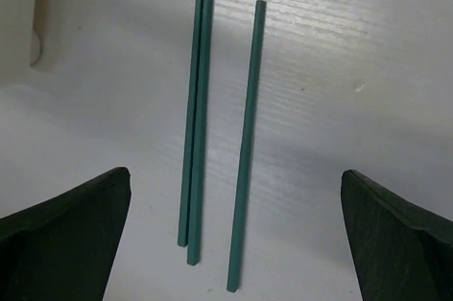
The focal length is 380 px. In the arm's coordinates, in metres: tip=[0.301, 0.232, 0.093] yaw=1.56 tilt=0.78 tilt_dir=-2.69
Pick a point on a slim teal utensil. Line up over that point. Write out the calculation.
Slim teal utensil: pixel (238, 228)
Going straight down, the gripper lands at: (293, 139)
Error right in the image ≈ -0.035 m
Error up in the image ≈ -0.062 m
Image right, in the arm's axes = (cos(yaw), sin(yaw)) = (cos(1.56), sin(1.56)) = (0.011, 1.000)
Image up, in the arm's axes = (-sin(yaw), cos(yaw)) = (-1.000, 0.011)
Move = error right * image right + error up * image up = -0.035 * (0.011, 1.000) + (-0.062) * (-1.000, 0.011) = (0.062, -0.036) m
Target = tip + move = (0.301, 0.232) + (0.062, -0.036) = (0.363, 0.196) m
Distance to move = sqrt(0.062^2 + (-0.036)^2) = 0.072 m
Lined up before moving (within 0.02 m)? 0.072 >= 0.02, so no
